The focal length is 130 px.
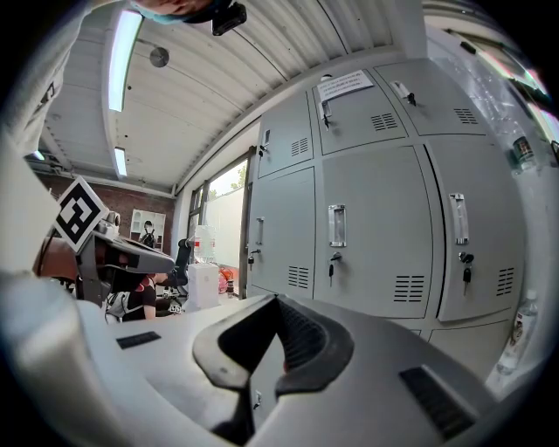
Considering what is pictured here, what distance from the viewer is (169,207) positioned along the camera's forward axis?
10.534ft

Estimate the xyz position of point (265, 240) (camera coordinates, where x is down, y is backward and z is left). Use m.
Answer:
(0.044, -0.472, 0.050)

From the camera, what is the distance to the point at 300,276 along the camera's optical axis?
0.374 m

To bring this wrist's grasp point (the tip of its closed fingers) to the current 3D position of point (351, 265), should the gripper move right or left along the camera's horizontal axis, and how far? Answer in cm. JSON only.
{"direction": "right", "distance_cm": 17.7}

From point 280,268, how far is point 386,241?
0.308 metres

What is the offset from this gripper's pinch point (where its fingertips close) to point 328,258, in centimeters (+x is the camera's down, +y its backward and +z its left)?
(2.5, -21.6, -13.2)

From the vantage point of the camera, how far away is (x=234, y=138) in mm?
1648

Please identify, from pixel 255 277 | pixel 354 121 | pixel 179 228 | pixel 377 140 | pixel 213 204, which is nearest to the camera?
pixel 377 140

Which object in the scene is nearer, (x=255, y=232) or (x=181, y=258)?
(x=255, y=232)

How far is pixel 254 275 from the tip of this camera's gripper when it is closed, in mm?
412

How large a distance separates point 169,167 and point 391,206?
378.1 centimetres

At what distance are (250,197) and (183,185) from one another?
269.1 centimetres

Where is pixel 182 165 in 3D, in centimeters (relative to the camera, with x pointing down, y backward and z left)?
(-143.2, -243.9, 219.8)

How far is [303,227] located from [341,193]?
143 mm

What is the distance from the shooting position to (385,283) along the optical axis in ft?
0.771

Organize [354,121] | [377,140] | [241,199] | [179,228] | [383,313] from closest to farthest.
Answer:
[383,313] → [377,140] → [354,121] → [241,199] → [179,228]

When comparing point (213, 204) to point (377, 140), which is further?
point (213, 204)

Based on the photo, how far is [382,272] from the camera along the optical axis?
243 millimetres

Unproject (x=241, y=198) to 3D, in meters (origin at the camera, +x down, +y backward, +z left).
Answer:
(-0.436, -1.865, 0.561)

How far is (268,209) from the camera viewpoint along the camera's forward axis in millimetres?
483

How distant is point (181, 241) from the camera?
2.096m

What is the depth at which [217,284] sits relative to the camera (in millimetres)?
1396

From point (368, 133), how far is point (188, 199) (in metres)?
3.950

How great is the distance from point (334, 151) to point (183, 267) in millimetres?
2477

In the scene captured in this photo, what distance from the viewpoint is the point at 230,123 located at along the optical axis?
62.82 inches

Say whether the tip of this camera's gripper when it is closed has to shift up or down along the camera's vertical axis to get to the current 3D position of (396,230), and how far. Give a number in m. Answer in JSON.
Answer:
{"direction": "up", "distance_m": 0.048}

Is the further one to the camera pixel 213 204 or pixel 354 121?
pixel 213 204
